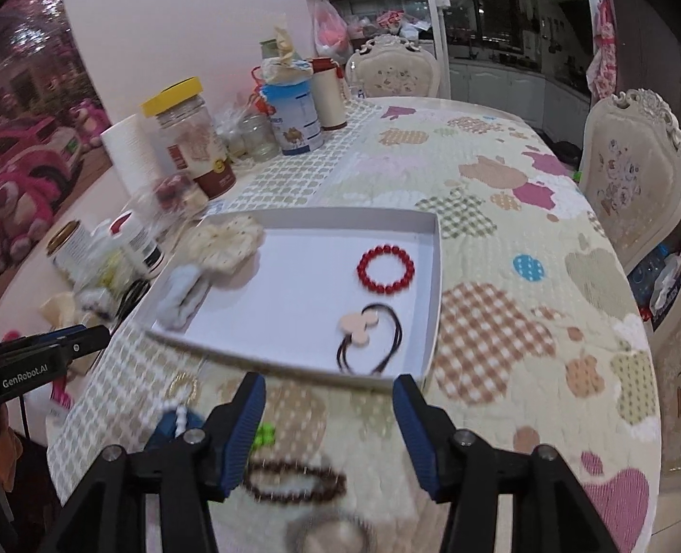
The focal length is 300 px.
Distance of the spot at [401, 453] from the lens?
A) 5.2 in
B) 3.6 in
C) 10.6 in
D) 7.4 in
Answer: D
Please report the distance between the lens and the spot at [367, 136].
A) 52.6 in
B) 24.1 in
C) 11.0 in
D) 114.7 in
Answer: B
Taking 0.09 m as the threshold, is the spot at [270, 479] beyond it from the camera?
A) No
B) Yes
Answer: B
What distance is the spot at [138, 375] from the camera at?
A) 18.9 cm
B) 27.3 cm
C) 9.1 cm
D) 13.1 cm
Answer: B
